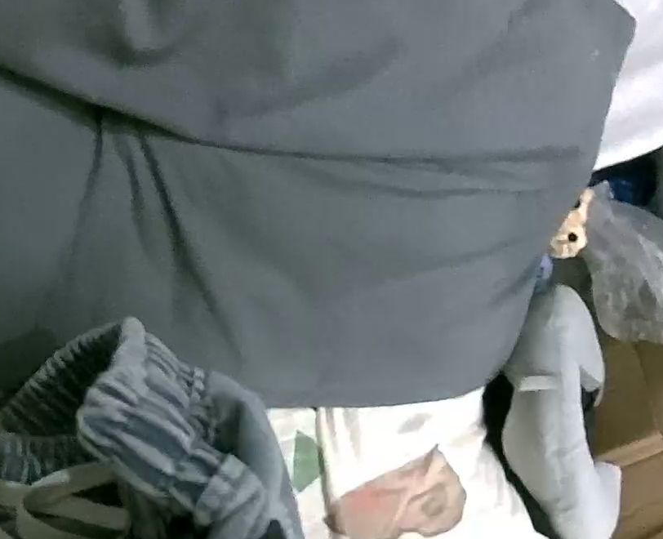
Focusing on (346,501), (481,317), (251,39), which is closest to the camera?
(251,39)

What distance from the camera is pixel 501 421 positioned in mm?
589

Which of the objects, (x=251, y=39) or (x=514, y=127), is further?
(x=514, y=127)

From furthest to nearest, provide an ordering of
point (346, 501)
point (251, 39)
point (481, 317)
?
point (481, 317) > point (346, 501) > point (251, 39)

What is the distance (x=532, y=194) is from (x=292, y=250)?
0.226 metres

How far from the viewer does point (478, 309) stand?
0.499 metres

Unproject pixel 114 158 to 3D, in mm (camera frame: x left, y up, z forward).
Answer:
(106, 58, 289)

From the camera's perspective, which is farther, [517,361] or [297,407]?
[517,361]

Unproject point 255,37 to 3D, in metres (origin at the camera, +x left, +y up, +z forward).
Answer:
(0.032, 0.112, 0.276)

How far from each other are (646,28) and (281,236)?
485 mm

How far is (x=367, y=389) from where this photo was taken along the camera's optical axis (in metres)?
0.455

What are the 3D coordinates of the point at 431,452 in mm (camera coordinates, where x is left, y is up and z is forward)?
(-87, -150, 490)

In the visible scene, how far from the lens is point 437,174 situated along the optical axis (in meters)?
0.395

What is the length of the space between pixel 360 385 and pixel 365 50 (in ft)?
0.805

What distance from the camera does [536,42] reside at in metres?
0.414

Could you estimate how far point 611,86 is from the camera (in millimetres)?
490

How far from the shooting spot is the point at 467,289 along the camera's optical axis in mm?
484

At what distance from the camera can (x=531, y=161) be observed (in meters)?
0.447

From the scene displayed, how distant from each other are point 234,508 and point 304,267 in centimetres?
27.4

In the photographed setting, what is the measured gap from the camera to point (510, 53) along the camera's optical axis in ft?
1.302

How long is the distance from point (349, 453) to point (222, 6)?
11.89 inches

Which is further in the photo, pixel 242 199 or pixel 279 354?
pixel 279 354

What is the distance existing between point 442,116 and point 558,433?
323 millimetres
